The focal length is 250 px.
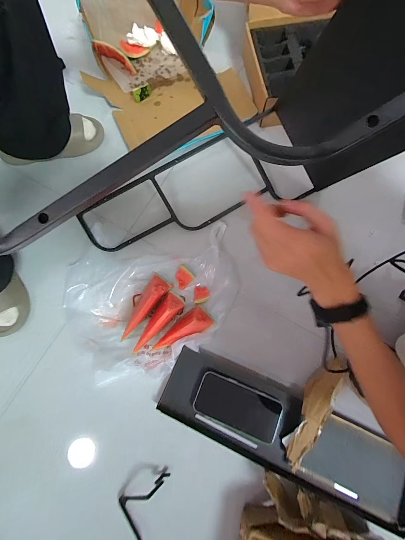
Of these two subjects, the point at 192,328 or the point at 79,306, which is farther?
the point at 79,306

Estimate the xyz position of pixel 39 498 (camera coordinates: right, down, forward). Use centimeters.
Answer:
(-30.4, 42.4, 46.2)

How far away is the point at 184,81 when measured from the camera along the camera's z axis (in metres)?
0.704

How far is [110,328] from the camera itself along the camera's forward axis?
531 mm

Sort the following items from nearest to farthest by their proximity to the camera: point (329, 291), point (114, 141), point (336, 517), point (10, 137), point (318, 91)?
point (329, 291) < point (336, 517) < point (318, 91) < point (10, 137) < point (114, 141)

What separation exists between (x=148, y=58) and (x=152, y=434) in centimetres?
105.6

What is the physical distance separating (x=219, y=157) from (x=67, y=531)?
2.462 ft

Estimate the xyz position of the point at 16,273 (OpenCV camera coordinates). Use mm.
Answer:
(-402, 8, 536)

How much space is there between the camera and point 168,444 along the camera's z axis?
580 mm

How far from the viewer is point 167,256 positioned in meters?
0.564

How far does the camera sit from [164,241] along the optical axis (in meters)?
0.581

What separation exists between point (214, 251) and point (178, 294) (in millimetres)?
125

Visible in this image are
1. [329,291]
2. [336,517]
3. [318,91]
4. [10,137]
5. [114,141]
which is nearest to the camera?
[329,291]

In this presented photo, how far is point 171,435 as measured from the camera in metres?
0.627

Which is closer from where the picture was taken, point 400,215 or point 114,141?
point 400,215

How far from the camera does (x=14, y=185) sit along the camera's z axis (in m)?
0.640

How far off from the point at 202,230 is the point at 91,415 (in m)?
0.629

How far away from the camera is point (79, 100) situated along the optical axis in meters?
0.701

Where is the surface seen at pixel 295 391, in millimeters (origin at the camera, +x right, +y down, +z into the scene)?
(183, 238, 487)

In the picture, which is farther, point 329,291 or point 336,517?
point 336,517

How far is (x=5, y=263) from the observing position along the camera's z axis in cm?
53.0

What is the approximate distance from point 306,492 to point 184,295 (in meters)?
0.423

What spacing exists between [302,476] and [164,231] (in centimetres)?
56.8
